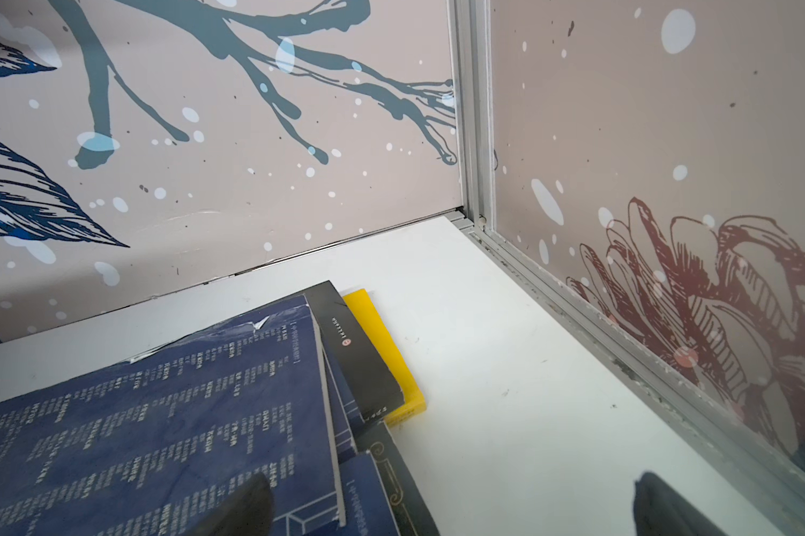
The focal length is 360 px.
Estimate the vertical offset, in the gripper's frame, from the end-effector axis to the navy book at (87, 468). down: 5.4 cm
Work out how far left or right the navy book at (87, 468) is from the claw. left: 16.7 cm
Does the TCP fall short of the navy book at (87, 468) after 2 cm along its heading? yes
